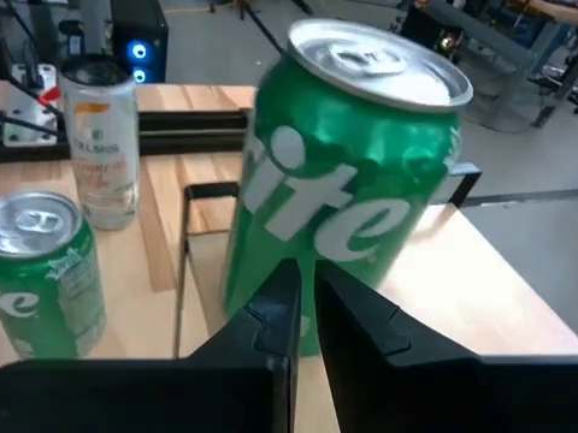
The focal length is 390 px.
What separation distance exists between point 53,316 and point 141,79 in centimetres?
181.1

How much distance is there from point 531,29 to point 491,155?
3.290 feet

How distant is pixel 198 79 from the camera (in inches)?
95.62

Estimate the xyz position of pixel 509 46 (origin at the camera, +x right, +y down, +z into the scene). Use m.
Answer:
(1.514, -1.168, 2.689)

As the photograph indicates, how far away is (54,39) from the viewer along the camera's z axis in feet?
6.920

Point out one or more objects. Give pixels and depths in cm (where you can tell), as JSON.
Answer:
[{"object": "green can", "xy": [347, 191]}, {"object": "shelf", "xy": [206, 279], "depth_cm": 19.5}]

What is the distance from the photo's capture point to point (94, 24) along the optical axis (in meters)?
1.366

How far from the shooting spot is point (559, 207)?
2296mm

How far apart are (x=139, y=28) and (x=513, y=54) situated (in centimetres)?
242.3

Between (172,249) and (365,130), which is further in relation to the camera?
(172,249)

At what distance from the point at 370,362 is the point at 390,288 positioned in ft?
0.534

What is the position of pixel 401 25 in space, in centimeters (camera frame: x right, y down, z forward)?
(95.7, -162.4, 332.9)

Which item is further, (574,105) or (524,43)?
(574,105)

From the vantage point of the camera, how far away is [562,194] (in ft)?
7.979

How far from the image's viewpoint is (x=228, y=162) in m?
0.513

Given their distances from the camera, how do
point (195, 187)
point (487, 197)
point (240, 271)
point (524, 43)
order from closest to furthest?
point (240, 271), point (195, 187), point (487, 197), point (524, 43)

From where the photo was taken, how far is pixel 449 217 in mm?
282

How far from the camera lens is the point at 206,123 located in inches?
21.33
